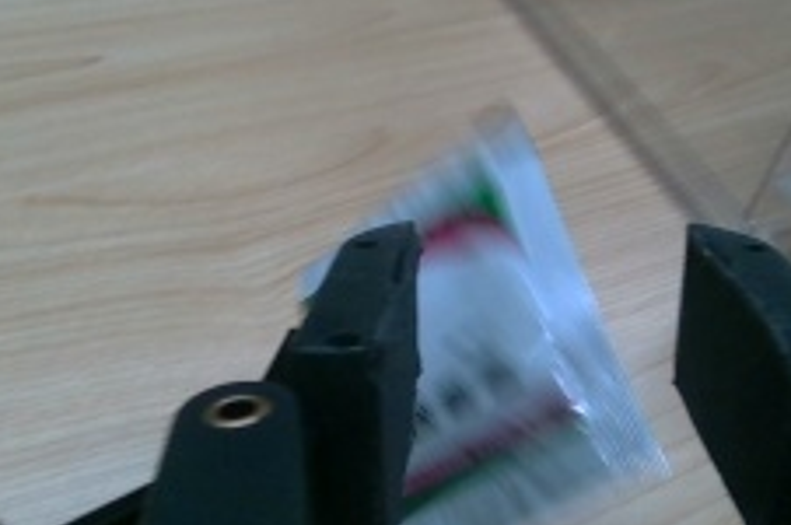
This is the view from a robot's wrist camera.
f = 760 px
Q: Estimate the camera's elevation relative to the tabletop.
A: It's 15.4 cm up.
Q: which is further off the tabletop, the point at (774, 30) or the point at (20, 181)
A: The point at (774, 30) is higher.
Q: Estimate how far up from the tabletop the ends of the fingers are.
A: I'd estimate 6.7 cm.
